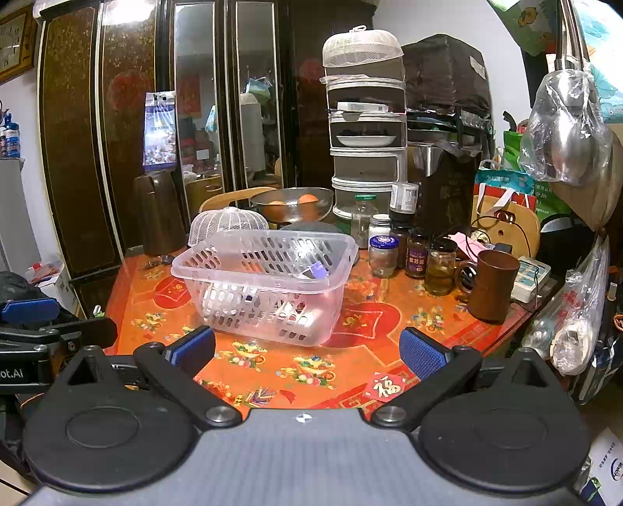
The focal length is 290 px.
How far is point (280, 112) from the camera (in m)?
1.36
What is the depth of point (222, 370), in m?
0.40
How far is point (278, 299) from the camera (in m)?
0.40
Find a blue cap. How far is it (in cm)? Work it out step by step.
Position in the image: (379, 241)
Edge pixels: (369, 242), (398, 242)
Apparent size = 398 - 369 = 29 px
Real size ≈ 6.4 cm
Depth = focal length × real size / apparent size = 290 × 6.4 / 29 = 64.0 cm
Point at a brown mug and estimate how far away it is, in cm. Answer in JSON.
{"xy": [496, 267], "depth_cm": 41.3}
